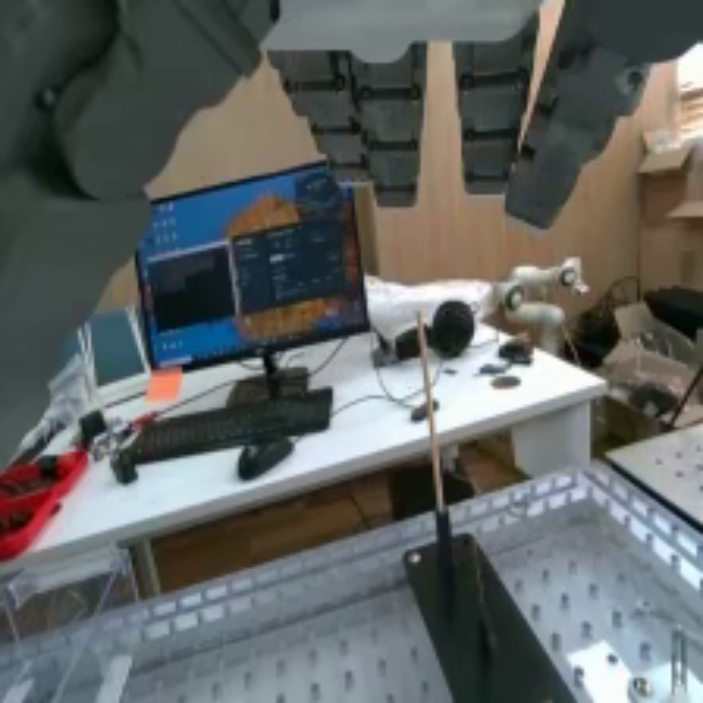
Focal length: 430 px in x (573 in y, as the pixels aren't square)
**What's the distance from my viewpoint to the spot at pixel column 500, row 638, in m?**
Roughly 0.305 m

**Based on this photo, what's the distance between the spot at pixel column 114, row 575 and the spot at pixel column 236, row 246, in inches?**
Roughly 29.0 in

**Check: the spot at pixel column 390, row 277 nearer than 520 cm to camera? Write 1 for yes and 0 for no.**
1

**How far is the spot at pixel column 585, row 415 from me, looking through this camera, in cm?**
Roughly 80.0 cm

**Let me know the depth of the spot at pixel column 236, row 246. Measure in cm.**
Roughly 103.3 cm

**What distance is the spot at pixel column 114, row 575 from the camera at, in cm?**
Roughly 38.4 cm

